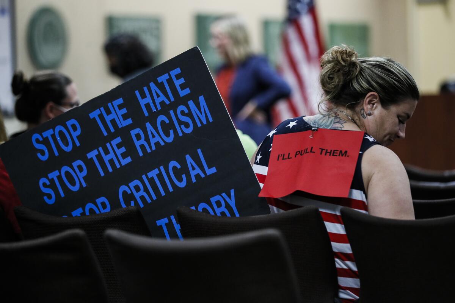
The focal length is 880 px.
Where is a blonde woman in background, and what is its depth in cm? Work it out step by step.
Position in the image: (245, 79)
Opposite edges: (225, 17), (264, 135)
Apparent size = sqrt((264 - 225)**2 + (135 - 17)**2) = 124 px
True size ~ 67.6 cm
Depth = focal length * true size / apparent size = 880 * 67.6 / 124 = 479.7 cm
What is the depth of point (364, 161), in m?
2.389
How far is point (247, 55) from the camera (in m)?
4.726
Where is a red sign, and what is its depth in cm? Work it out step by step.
Position in the image: (312, 163)
Opposite edges: (267, 175), (360, 149)
Apparent size = sqrt((360 - 267)**2 + (175 - 149)**2) = 97 px
True size ~ 27.2 cm
Depth = focal length * true size / apparent size = 880 * 27.2 / 97 = 246.8 cm
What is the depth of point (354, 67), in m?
2.578
